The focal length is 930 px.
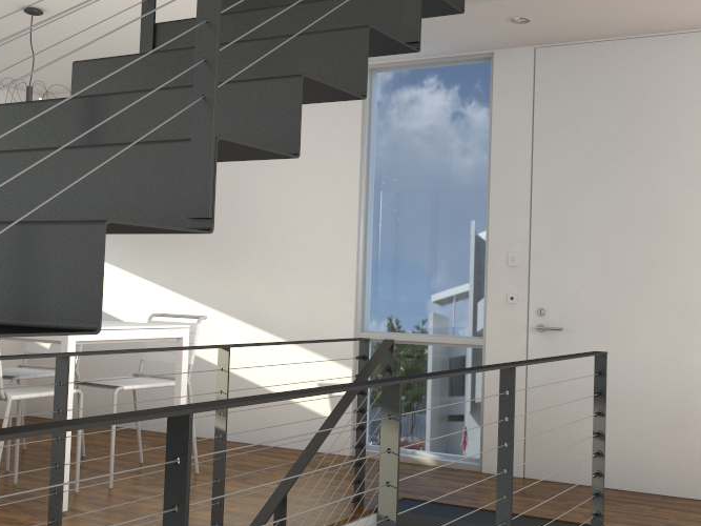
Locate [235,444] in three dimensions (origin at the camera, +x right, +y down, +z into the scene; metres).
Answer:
(-0.66, 1.05, 5.51)

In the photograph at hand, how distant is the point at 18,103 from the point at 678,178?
309cm

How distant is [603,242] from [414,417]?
1.43 m

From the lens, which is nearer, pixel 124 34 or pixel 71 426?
pixel 71 426

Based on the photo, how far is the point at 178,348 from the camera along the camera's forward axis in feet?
9.85

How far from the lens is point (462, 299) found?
4.94m

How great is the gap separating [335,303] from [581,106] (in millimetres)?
1746

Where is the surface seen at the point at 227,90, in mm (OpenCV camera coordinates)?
(-253, -355, 1947)

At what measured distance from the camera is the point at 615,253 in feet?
14.6

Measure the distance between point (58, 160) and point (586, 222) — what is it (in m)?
3.20

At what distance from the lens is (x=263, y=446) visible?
215 inches

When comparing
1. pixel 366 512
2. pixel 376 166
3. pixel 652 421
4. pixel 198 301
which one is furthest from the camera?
pixel 198 301

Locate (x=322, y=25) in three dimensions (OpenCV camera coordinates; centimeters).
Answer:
(-7, -62, 243)

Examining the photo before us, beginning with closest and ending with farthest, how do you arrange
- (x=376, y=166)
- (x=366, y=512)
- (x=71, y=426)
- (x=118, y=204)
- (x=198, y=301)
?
(x=71, y=426), (x=118, y=204), (x=366, y=512), (x=376, y=166), (x=198, y=301)

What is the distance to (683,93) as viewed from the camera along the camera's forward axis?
169 inches

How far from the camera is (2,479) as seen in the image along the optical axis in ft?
14.5

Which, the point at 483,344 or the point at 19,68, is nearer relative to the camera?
the point at 483,344

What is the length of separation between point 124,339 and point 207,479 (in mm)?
887

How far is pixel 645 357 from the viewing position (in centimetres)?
434

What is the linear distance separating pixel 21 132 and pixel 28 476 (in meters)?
2.68

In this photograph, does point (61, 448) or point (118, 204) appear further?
point (61, 448)

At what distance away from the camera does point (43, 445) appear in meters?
5.36

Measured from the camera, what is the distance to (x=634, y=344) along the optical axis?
438 cm
